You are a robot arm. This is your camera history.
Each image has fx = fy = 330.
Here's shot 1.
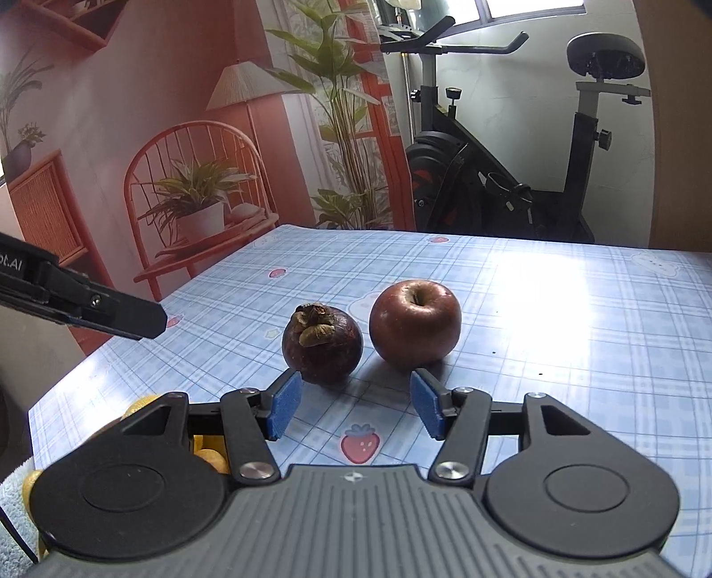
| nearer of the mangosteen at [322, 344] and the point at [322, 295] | The mangosteen at [322, 344]. |
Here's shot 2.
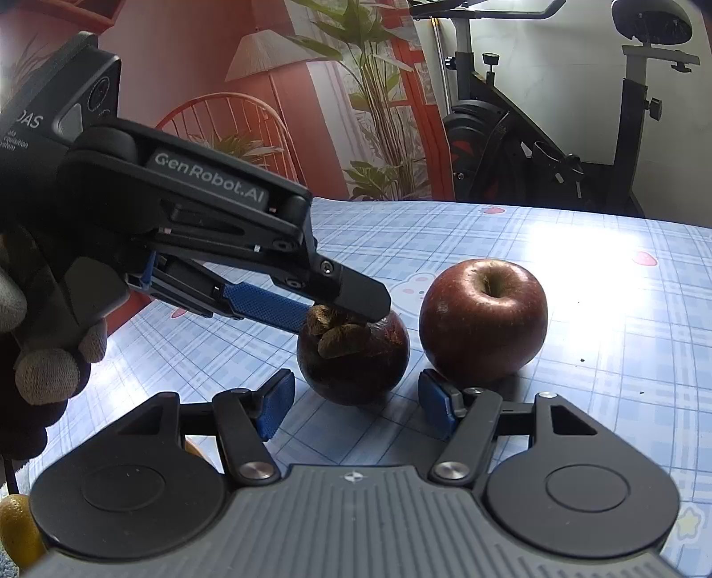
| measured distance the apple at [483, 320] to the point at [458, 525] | 4 in. |
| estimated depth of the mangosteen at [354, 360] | 6 in. |
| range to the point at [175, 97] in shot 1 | 27 in. |
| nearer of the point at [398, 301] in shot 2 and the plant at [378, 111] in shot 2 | The point at [398, 301] in shot 2. |
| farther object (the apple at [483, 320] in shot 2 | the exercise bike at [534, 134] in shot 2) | The exercise bike. |
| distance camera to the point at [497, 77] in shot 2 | 39 in. |
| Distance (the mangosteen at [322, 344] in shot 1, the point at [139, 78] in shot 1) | 35 in. |
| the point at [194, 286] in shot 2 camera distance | 6 in. |
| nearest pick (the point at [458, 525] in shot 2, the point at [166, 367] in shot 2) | The point at [458, 525] in shot 2. |
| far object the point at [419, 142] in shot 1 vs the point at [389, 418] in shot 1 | The point at [419, 142] in shot 1. |
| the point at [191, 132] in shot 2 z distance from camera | 27 in. |
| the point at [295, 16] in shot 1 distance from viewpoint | 29 in. |
